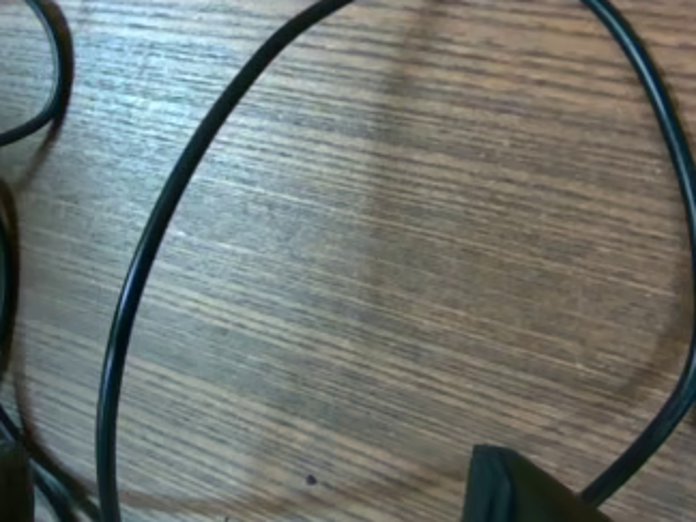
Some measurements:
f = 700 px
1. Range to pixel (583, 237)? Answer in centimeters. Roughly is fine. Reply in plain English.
Looking through the camera, pixel (583, 237) is about 14 cm away.
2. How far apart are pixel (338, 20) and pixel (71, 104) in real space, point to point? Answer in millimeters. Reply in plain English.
Pixel (338, 20) and pixel (71, 104) are 77 mm apart.
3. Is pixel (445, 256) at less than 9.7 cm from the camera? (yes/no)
No.
